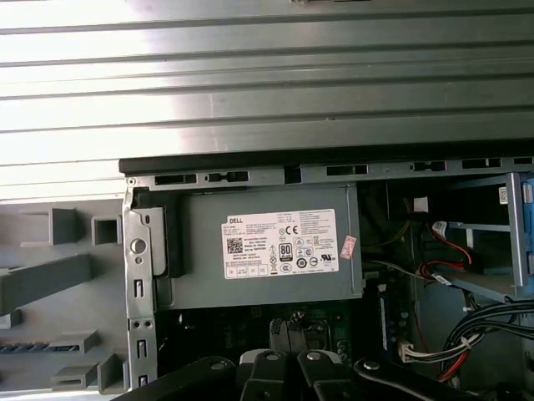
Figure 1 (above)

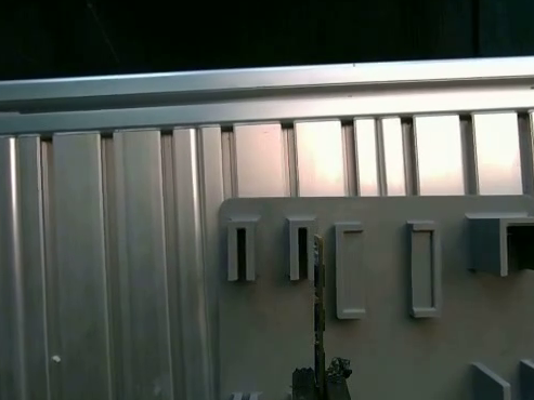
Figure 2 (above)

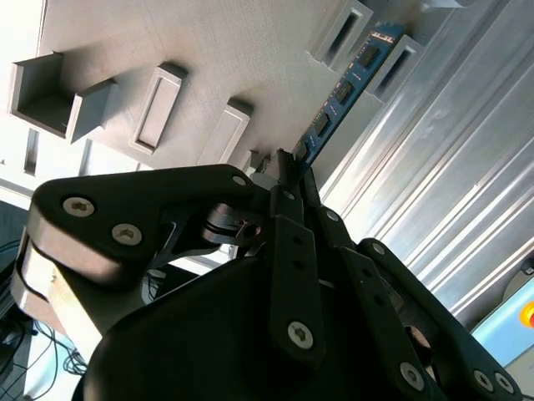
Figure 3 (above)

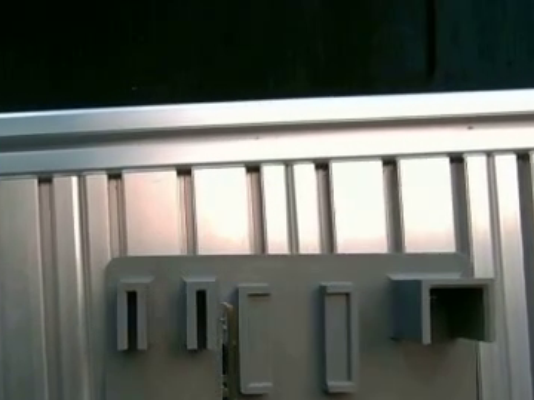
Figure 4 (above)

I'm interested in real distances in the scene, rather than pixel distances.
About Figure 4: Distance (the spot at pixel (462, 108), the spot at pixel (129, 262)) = 212 mm
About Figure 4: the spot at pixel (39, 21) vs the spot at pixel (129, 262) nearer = The spot at pixel (129, 262)
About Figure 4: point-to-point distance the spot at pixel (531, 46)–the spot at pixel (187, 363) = 1197 mm
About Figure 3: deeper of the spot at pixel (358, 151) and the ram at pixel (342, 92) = The spot at pixel (358, 151)
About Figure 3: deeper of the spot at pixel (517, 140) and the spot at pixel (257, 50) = The spot at pixel (517, 140)
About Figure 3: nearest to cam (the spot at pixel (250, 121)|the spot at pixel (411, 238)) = The spot at pixel (250, 121)
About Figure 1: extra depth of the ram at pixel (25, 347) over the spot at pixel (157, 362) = 148 mm
